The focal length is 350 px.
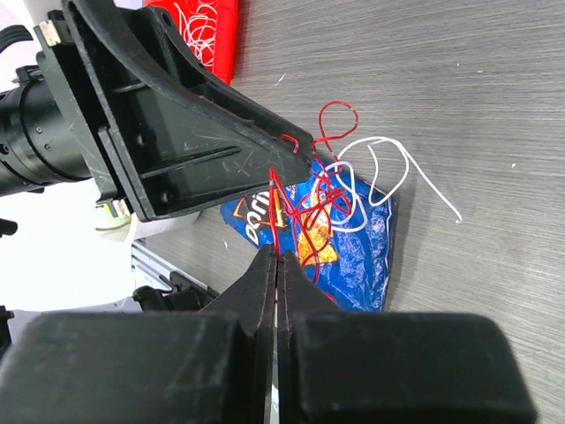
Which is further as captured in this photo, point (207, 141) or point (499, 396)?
point (207, 141)

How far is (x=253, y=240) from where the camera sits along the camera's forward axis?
50.1cm

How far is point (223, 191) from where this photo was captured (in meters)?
0.177

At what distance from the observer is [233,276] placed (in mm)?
611

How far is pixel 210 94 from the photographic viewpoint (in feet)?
0.621

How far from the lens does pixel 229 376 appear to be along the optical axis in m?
0.040

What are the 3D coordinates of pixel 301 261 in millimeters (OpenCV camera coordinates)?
(23, 65, 458)

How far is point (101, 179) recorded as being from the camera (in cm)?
16.6

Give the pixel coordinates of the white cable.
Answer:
[380,139]

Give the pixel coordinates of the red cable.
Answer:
(340, 104)

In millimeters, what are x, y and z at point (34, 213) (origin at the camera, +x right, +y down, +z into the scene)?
(-532, 4, 731)

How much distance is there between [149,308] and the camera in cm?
58.4

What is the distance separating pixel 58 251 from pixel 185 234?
1.064 ft

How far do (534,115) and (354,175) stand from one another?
0.590ft

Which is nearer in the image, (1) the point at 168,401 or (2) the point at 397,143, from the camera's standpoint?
(1) the point at 168,401

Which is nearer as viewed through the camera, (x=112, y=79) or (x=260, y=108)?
(x=112, y=79)

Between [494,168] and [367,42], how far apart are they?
0.632 ft

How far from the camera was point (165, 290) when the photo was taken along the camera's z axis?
785 millimetres

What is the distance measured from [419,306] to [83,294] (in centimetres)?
79.6
